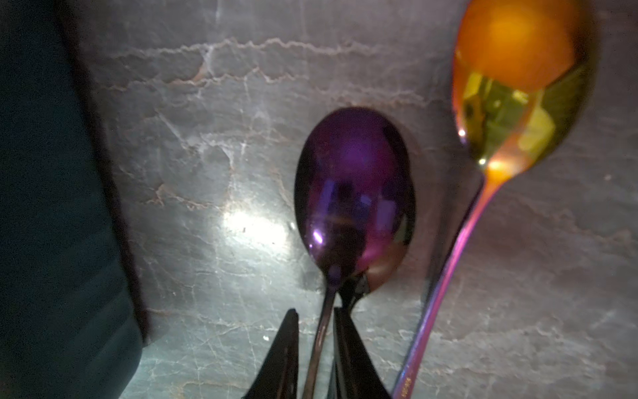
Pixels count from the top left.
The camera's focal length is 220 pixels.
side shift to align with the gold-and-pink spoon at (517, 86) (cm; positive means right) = 5.7
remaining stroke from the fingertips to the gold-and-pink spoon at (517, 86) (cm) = 0.8
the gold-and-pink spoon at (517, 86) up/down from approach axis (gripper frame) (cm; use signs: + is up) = 8.5
